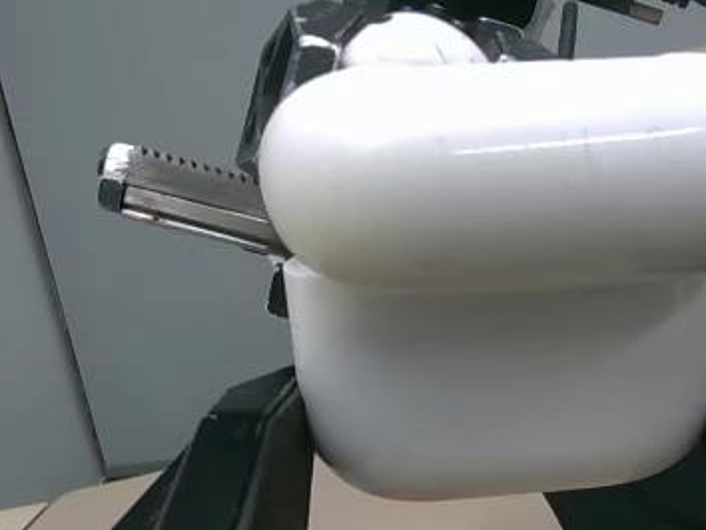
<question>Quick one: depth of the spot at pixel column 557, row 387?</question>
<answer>3 in</answer>
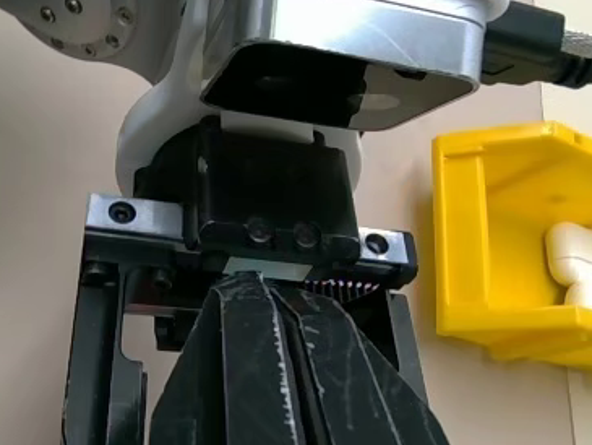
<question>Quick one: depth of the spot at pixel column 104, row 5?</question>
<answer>7 in</answer>
